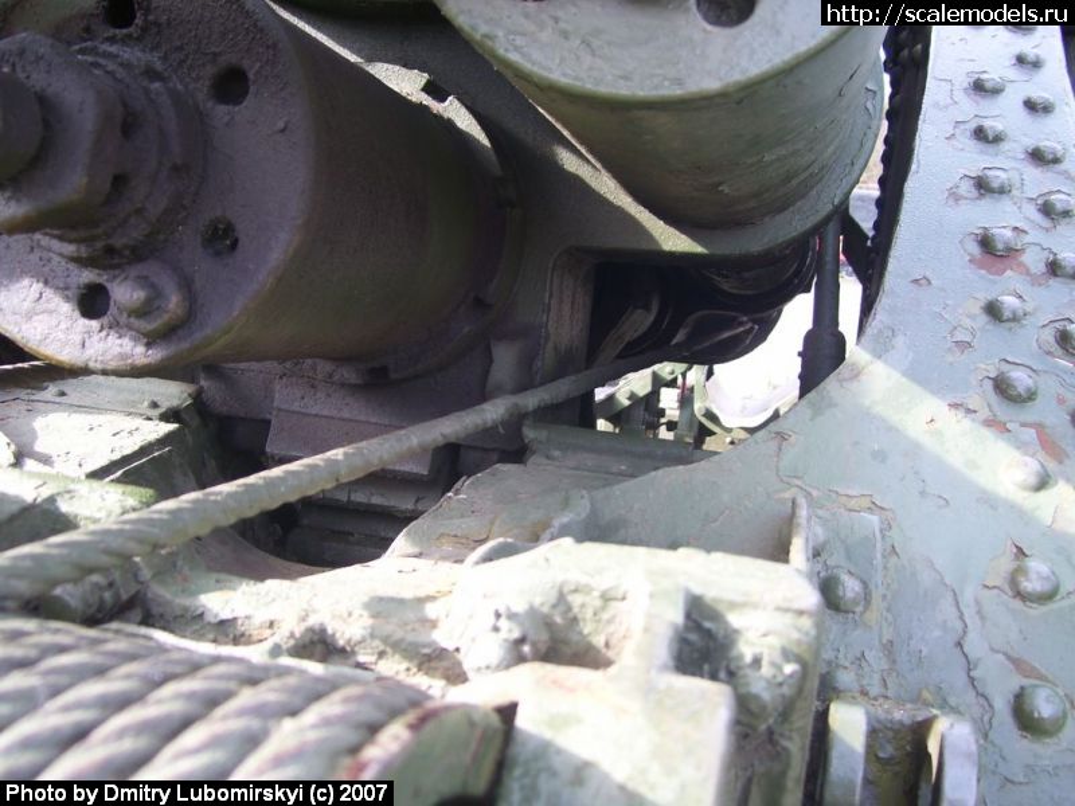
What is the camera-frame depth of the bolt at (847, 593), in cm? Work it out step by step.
Edge pixels: (820, 591), (868, 591)
True size across the view ≈ 3.2 cm
Size in the image = 868 − 820 = 48 px
Focal length ≈ 1150 px
Distance from the camera = focal length × true size ÷ size in the image = 1150 × 3.2 ÷ 48 = 76.7 cm
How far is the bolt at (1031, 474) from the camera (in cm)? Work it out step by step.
Edge pixels: (1005, 474), (1049, 474)
True size across the view ≈ 3.2 cm
Size in the image = 1049 − 1005 = 44 px
Distance from the camera = focal length × true size ÷ size in the image = 1150 × 3.2 ÷ 44 = 83.6 cm
